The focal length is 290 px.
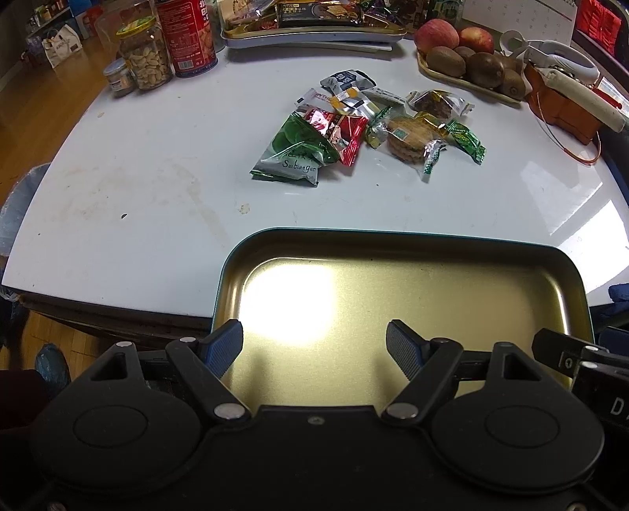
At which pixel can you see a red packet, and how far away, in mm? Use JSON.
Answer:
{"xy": [346, 131], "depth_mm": 269}

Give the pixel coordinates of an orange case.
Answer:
[562, 105]

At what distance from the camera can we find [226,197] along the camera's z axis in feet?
0.861

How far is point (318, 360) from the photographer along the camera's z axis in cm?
19.6

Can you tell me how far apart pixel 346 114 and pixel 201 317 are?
0.246m

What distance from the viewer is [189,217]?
0.253 m

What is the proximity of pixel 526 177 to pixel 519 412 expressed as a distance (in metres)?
0.345

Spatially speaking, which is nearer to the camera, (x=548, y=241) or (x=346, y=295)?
(x=346, y=295)

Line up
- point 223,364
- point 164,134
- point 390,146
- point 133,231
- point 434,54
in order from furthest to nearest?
point 434,54 → point 164,134 → point 390,146 → point 133,231 → point 223,364

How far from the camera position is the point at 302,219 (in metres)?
0.252

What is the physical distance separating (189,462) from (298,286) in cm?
17.9

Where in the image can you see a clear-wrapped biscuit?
(409, 139)

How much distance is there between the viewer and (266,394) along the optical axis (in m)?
0.186

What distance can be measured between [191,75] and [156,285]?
0.351 m

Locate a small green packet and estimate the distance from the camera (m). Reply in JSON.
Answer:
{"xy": [466, 139], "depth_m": 0.286}

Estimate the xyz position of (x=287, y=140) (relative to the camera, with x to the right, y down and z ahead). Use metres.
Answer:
(-0.028, -0.107, 0.259)

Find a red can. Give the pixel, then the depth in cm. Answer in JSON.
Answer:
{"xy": [189, 35], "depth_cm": 30.8}

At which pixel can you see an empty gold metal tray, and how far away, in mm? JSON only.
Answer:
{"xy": [393, 251], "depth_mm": 225}

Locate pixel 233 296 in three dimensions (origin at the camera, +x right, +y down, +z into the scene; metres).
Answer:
(-0.062, 0.030, 0.209)

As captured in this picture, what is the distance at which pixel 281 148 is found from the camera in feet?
0.848

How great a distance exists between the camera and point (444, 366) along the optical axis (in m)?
0.077

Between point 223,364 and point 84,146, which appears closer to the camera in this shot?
point 223,364

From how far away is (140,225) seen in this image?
0.250 metres
